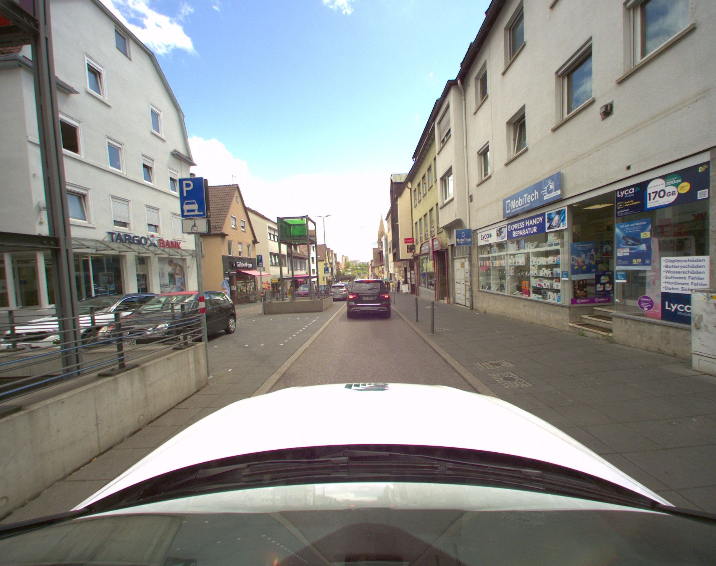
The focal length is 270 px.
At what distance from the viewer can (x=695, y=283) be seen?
3836mm

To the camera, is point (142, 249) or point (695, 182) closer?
point (695, 182)

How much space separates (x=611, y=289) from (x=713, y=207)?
3131mm

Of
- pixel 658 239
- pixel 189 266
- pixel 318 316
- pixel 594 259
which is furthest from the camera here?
pixel 189 266

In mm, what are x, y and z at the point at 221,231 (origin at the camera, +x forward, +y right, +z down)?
(23625, -12481, -4326)

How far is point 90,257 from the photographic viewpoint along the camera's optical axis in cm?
1394

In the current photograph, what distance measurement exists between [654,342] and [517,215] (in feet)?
15.3

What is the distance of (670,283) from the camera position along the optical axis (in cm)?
414

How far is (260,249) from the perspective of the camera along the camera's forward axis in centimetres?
3495

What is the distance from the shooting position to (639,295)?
458cm

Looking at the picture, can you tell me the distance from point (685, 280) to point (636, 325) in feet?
3.39

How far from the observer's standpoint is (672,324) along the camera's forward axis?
13.5ft

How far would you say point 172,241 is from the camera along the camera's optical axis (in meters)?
16.4

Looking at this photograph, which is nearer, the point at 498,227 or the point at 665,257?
the point at 665,257

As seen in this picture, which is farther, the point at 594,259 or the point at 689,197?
the point at 594,259

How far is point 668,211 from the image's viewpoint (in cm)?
500

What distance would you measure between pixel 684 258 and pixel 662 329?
113cm

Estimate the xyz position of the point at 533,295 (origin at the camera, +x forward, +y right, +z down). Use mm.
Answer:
(7513, 4774, 393)

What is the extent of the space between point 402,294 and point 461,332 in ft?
73.4

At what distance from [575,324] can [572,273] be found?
45.8 inches

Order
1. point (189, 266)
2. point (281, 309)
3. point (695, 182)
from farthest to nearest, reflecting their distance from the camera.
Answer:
point (189, 266), point (281, 309), point (695, 182)

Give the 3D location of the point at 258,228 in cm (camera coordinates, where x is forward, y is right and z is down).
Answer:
(3481, -1363, -672)

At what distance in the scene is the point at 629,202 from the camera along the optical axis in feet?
15.4
